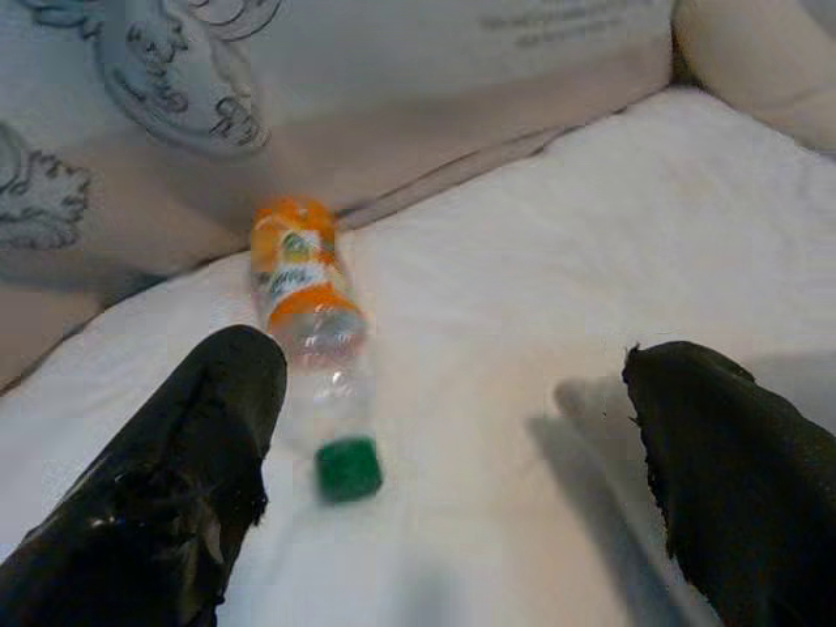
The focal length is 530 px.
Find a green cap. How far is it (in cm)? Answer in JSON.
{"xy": [349, 476], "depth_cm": 24.5}
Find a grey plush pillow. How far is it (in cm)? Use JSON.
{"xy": [158, 118], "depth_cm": 28.3}
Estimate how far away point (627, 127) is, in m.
0.71
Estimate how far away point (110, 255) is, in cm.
30.2
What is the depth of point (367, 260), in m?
0.39
